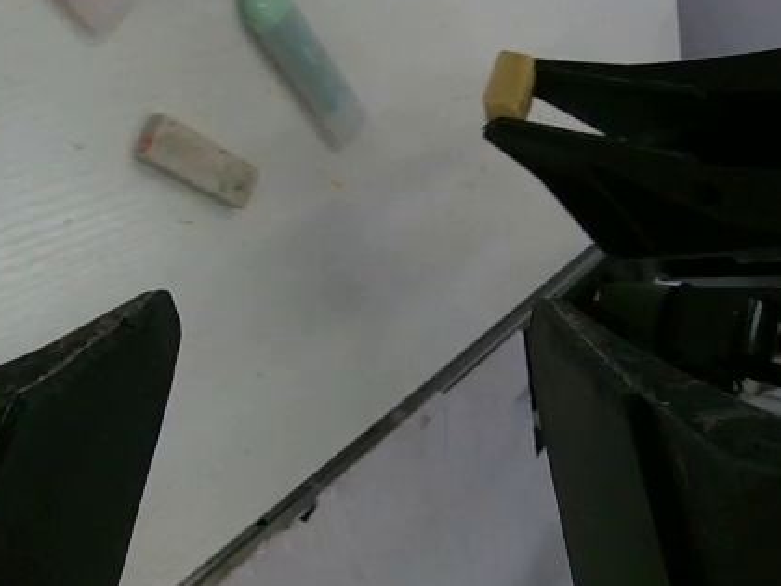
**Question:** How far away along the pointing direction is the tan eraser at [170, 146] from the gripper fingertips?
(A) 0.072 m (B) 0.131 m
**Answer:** B

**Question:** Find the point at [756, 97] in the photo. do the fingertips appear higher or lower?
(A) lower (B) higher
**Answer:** A

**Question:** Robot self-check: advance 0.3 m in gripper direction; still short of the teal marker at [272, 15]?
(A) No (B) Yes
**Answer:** A

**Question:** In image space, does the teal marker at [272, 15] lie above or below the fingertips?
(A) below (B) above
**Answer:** B

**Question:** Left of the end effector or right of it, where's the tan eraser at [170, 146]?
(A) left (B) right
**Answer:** A

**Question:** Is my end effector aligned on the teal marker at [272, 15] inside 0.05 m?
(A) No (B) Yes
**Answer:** A

